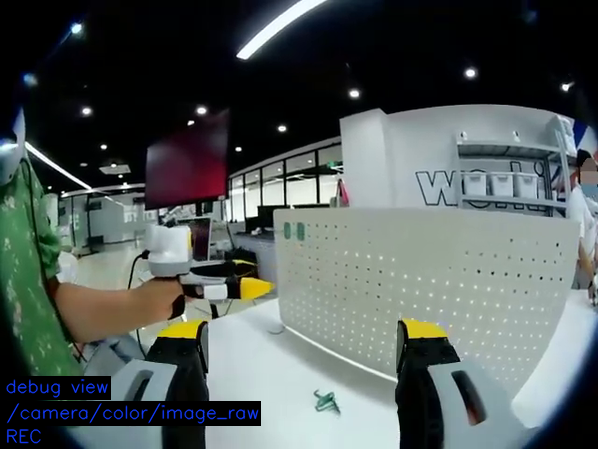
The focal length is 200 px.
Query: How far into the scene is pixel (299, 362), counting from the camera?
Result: 41.6 centimetres.
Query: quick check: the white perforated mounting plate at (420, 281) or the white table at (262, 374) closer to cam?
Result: The white perforated mounting plate.
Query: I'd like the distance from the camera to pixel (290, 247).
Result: 51.5 centimetres.
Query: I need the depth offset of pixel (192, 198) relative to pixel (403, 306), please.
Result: 38.1 centimetres.
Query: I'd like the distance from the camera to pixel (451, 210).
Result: 23.4 centimetres.
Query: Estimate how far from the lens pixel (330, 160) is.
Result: 385.6 centimetres.
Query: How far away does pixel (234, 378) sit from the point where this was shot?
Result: 34.4 centimetres.
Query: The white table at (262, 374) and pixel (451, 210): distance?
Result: 50.4 centimetres.
